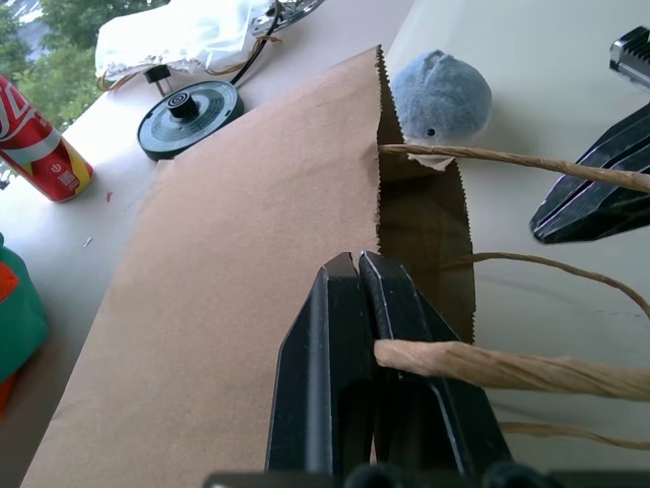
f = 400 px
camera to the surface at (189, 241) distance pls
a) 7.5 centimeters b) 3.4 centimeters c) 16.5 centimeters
c
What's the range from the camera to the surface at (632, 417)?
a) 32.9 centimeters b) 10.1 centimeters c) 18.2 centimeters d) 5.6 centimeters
c
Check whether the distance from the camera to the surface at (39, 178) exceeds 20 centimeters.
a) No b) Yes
b
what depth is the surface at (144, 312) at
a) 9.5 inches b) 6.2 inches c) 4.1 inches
b
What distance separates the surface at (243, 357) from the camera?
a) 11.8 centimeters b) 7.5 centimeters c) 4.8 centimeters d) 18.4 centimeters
a
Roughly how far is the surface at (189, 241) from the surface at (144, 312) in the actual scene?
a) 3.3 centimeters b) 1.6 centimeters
a
